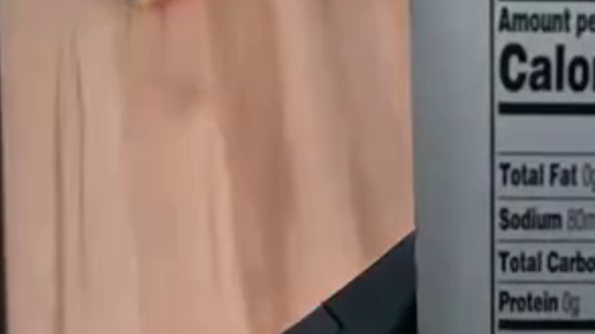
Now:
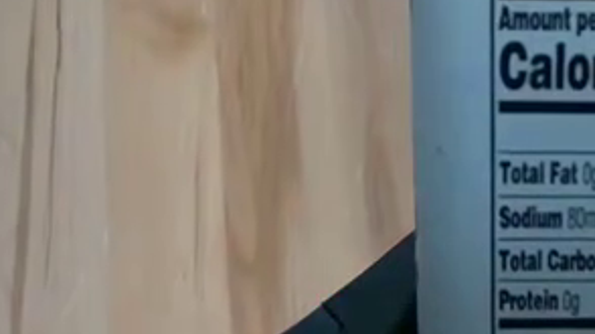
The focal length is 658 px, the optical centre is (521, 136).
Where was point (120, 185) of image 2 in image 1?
[144, 228]
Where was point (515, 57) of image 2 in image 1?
moved
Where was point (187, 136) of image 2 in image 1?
[199, 183]
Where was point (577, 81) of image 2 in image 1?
moved
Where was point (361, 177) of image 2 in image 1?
[348, 202]
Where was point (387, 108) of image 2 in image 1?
[365, 146]
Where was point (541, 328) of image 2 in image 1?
moved
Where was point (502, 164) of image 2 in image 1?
moved
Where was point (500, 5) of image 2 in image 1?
moved
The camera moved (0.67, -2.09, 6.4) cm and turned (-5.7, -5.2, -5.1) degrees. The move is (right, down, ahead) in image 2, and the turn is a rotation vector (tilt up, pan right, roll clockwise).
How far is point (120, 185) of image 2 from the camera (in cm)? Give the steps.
Match in image 1: (144, 228)
Lens distortion: small
Corrected for the turn = (144, 228) rotated by (5.7, 5.2, 5.1) degrees = (218, 130)
Shift in x = 218 - 120 = 98 px
Pixels from centre = 218 - 521 = -303 px
Depth = (focal length × move right - pixels from centre × move ahead) / shift = (658 × 0.67 - (-303) × 6.4) / 98 = (440.86 - (-1939.2)) / 98 = 2380.06 / 98 = 24.3 cm
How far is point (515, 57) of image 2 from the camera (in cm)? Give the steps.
Match in image 1: it moved, so can't triangulate
Estimated depth ≈ 6.0 cm
